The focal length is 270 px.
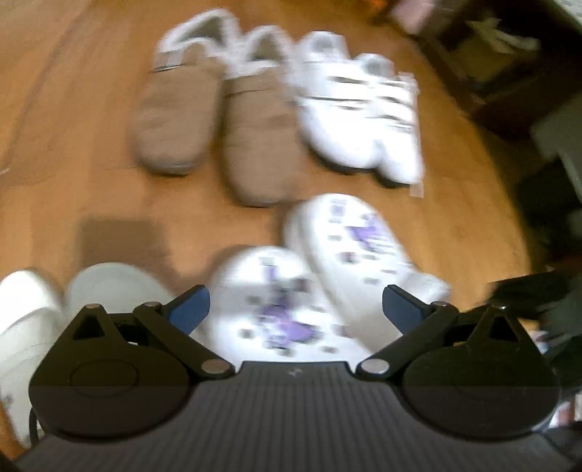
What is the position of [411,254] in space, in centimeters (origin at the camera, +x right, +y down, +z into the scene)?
(17.0, 3.9, 36.9)

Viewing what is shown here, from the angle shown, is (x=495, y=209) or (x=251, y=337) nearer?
(x=251, y=337)

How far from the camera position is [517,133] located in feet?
2.59

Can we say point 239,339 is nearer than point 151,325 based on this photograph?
No

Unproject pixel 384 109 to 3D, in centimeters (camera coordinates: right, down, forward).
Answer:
(13.0, -17.5, 35.7)

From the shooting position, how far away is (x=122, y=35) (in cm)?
30.4

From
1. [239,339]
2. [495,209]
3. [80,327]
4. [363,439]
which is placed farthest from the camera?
[495,209]

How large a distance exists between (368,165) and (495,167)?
64.0 cm

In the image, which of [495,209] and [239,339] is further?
[495,209]

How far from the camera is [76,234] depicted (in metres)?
0.20

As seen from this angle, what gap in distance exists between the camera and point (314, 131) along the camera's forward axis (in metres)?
0.33

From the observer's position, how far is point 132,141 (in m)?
0.26

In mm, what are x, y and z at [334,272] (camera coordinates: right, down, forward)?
(33, 38, 229)

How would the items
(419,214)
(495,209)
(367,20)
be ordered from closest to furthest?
(419,214)
(495,209)
(367,20)

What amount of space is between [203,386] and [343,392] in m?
0.03

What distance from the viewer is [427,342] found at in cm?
6.8

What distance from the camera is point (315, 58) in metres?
0.33

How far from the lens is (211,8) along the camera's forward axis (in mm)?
415

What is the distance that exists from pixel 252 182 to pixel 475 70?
0.97m

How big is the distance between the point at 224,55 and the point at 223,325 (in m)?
0.28

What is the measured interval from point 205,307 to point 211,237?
0.485ft

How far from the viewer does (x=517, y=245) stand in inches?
22.08

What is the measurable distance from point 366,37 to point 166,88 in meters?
0.67
